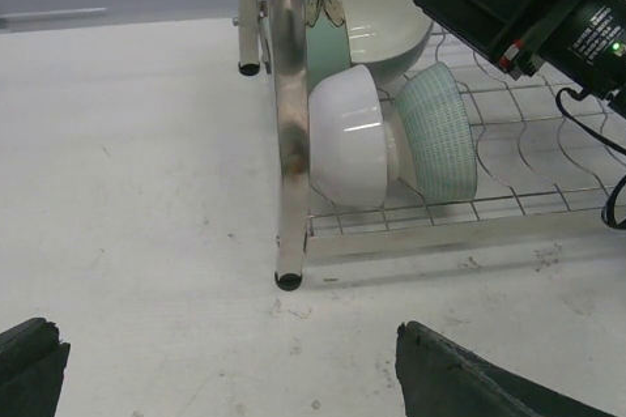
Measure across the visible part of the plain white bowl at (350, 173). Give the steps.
Actual size ≈ 9.9 cm
Opposite edges: (347, 71), (349, 206)
Size in the image = √((349 - 347)² + (206 - 71)²) = 135 px
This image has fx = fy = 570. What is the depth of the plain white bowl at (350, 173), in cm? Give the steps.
Distance = focal length × actual size / size in the image = 570 × 9.9 / 135 = 41.8 cm
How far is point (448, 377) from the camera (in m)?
0.109
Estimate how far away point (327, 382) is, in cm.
44.1
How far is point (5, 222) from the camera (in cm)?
52.1
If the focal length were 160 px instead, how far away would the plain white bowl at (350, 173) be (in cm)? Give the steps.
Distance = focal length × actual size / size in the image = 160 × 9.9 / 135 = 11.7 cm
